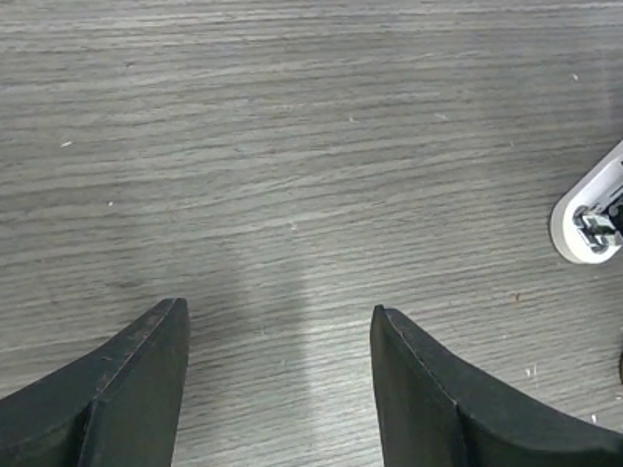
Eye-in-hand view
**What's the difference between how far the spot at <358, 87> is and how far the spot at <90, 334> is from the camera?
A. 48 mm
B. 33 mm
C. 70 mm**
B. 33 mm

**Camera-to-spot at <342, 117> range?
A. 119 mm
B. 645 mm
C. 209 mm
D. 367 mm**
C. 209 mm

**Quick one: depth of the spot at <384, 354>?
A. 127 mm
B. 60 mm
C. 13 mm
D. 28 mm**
A. 127 mm

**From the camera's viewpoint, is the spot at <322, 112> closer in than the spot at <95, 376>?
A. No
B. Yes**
A. No

